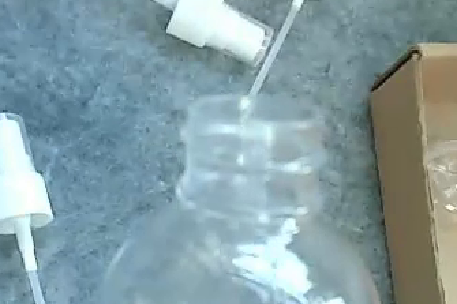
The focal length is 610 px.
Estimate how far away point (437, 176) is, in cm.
26.9
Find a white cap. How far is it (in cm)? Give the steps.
Position in the image: (205, 22)
Endpoints: (177, 5), (266, 46)
Size in pixels = √((266 - 177)² + (46 - 5)²) = 98 px
True size ≈ 4.0 cm
Depth = focal length × true size / size in pixels = 610 × 4.0 / 98 = 24.9 cm
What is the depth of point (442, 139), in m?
0.274
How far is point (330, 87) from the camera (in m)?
0.274
